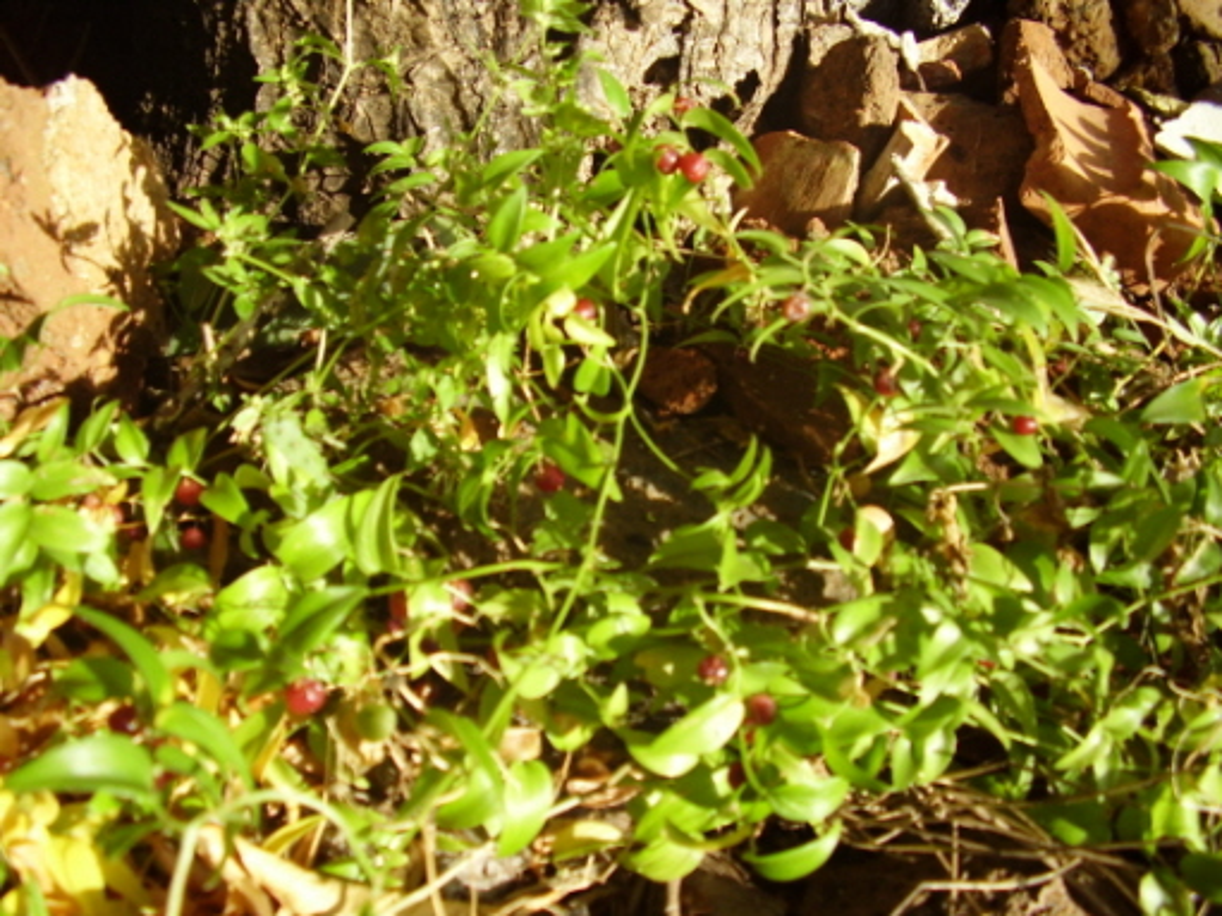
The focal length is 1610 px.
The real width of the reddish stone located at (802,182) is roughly 4 cm.
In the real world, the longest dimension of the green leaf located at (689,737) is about 3 cm.
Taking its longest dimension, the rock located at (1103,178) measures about 9 cm.
